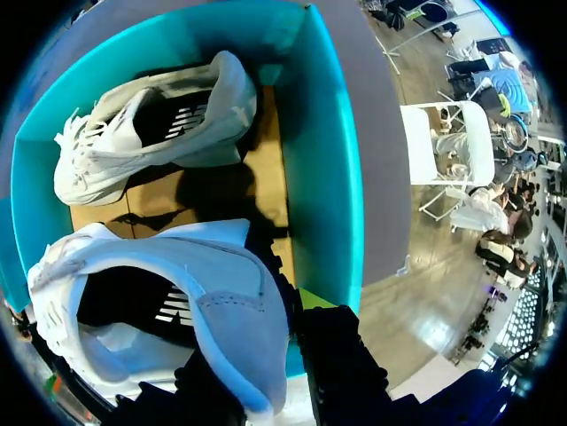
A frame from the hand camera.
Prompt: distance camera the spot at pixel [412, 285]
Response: 1486 millimeters

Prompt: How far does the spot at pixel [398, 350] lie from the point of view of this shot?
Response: 1754 millimeters

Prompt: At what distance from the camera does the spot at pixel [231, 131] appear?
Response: 136 millimeters

